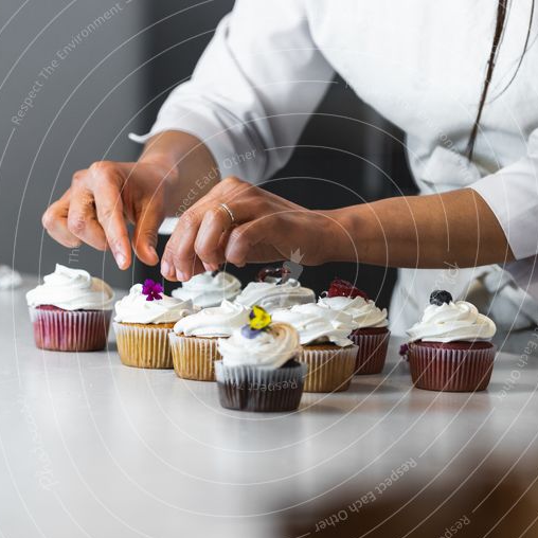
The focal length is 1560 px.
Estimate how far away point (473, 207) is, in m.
1.311
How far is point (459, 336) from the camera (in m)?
1.223
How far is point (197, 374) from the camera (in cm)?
123.4
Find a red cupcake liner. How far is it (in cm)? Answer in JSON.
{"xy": [451, 365], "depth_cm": 121.0}
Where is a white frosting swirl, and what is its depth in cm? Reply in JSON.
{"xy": [71, 291], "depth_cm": 137.6}
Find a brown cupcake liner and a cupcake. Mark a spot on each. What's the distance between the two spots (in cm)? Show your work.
Brown cupcake liner: pixel (261, 387), depth: about 111.8 cm
Cupcake: pixel (261, 366), depth: about 111.7 cm
Offset in the image plane: about 1.4 cm
Depth offset = 111.8 - 111.7 = 0.1 cm
Total distance = sqrt(offset in the image plane^2 + depth offset^2) = sqrt(1.4^2 + 0.1^2) = 1.4 cm
